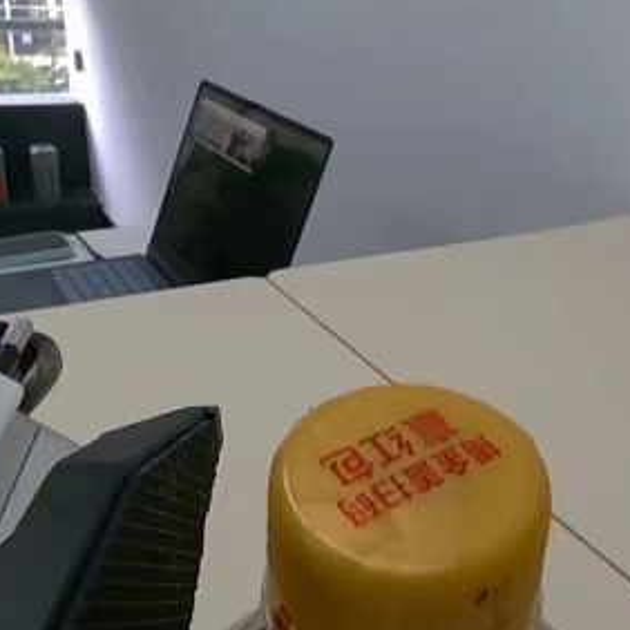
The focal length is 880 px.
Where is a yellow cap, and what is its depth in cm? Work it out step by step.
Position in the image: (412, 508)
Endpoints: (270, 543), (544, 551)
Size in the image = √((544 - 270)² + (551 - 543)²) = 274 px
True size ≈ 2.5 cm
Distance = focal length × true size / size in the image = 880 × 2.5 / 274 = 8.0 cm
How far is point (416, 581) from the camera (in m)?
0.074
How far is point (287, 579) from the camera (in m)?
0.080
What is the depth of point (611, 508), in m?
0.399
